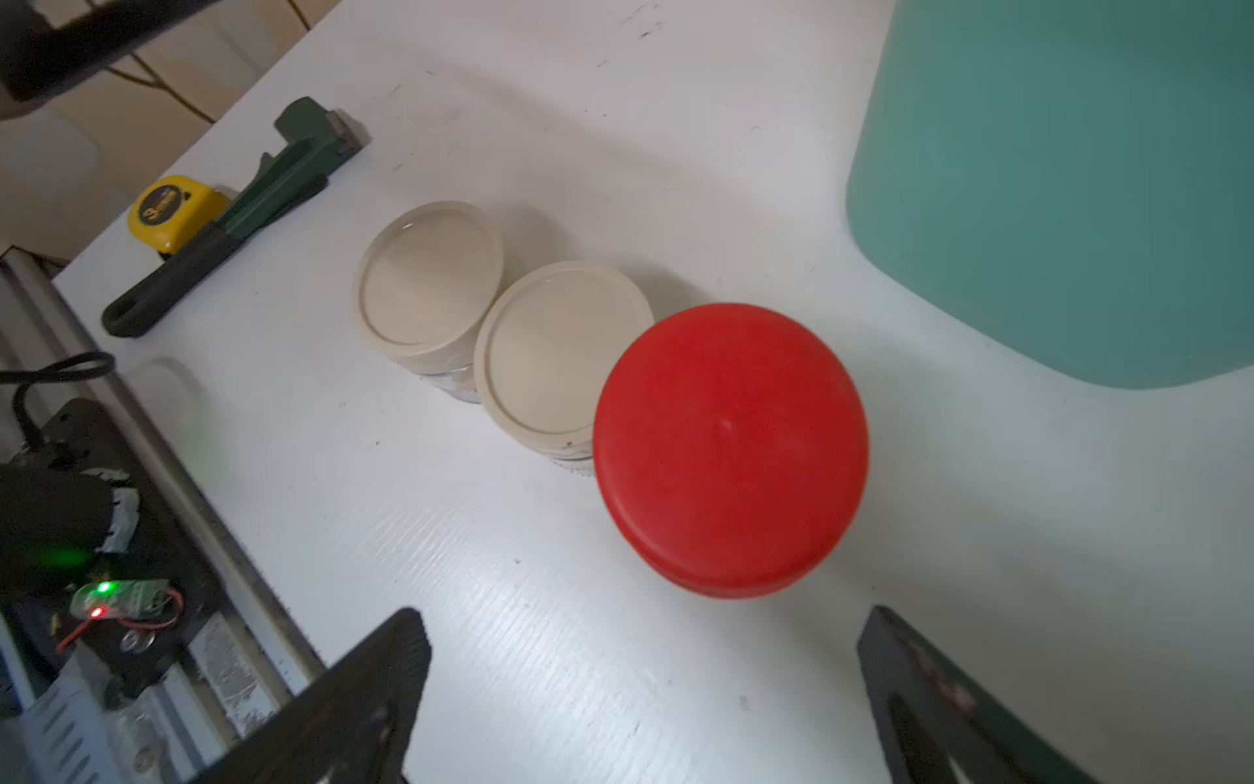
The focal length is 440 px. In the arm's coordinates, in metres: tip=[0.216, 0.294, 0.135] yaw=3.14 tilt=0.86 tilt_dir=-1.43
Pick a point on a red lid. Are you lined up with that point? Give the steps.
Red lid: at (728, 449)
Going straight down, the gripper lands at: (682, 601)
Gap right in the image ≈ 0.022 m
Gap up in the image ≈ 0.041 m
Image right, in the arm's axes = (cos(yaw), sin(yaw)) = (cos(3.14), sin(3.14)) = (-1.000, 0.002)
Image up, in the arm's axes = (-sin(yaw), cos(yaw)) = (-0.002, -1.000)
Move = gap right × image right + gap up × image up = 0.022 × (-1.000, 0.002) + 0.041 × (-0.002, -1.000) = (-0.022, -0.041) m
Goal = tip + move = (0.216, 0.294) + (-0.022, -0.041) = (0.194, 0.253) m
Length of the move = √((-0.022)² + (-0.041)²) = 0.047 m
Lined up (within 0.02 m)? 0.047 ≥ 0.02, so no
